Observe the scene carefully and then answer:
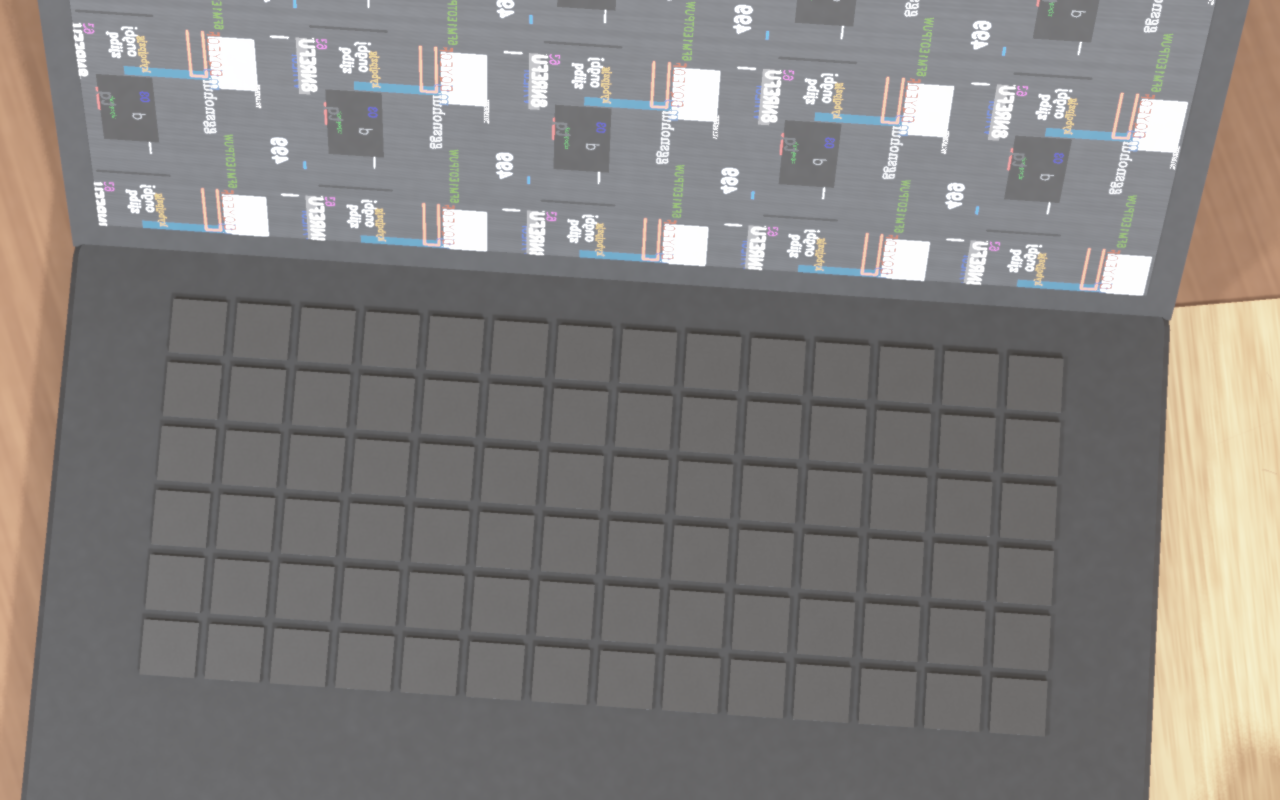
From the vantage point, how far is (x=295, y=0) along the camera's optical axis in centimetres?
90.7

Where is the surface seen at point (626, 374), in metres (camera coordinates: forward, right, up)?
(0.985, -0.004, 0.007)

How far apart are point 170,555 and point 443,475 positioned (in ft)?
0.27

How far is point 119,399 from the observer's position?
984 mm

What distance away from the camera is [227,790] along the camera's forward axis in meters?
0.97

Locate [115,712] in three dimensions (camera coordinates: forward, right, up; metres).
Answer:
(0.970, -0.152, -0.091)

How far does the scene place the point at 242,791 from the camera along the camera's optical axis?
0.97m

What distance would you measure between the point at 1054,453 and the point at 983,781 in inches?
3.86

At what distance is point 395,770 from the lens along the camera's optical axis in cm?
96.8

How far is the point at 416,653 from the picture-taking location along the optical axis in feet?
3.19

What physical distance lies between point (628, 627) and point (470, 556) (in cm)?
5.1

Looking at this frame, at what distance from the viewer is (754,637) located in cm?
97.3

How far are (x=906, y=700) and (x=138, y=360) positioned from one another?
0.808 ft

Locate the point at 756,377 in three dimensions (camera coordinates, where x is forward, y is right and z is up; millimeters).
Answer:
(985, 34, 7)

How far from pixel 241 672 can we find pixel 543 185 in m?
0.17

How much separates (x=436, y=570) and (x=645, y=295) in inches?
4.01

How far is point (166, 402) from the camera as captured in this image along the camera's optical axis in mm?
983

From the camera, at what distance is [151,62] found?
3.049 ft

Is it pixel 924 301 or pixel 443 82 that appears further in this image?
pixel 924 301
